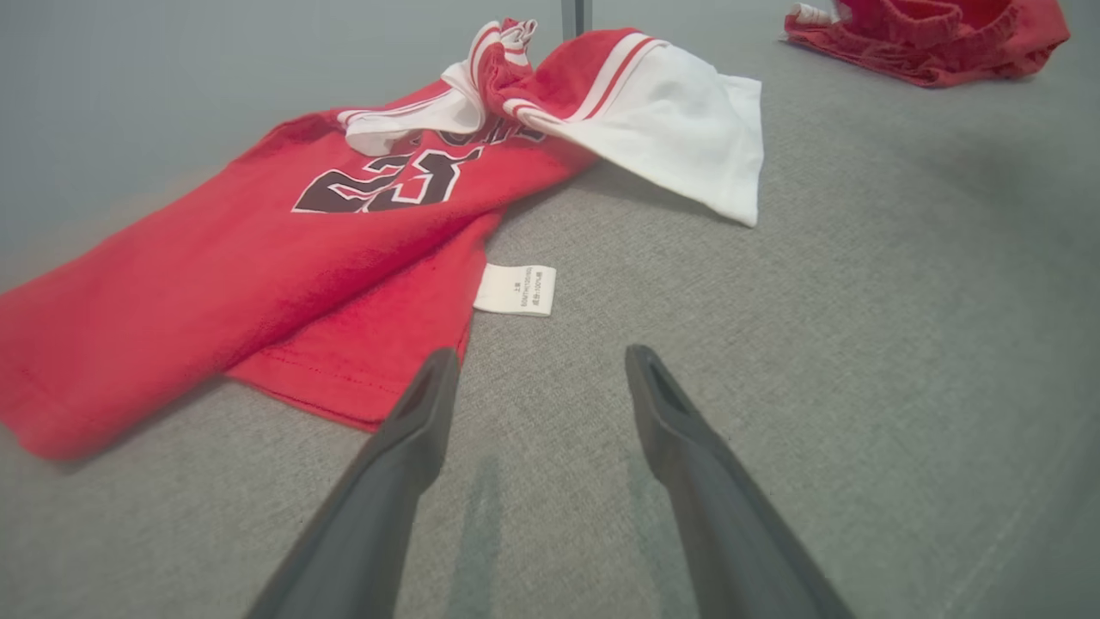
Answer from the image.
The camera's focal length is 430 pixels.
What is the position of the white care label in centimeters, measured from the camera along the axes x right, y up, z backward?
(-1.2, 0.5, -17.5)
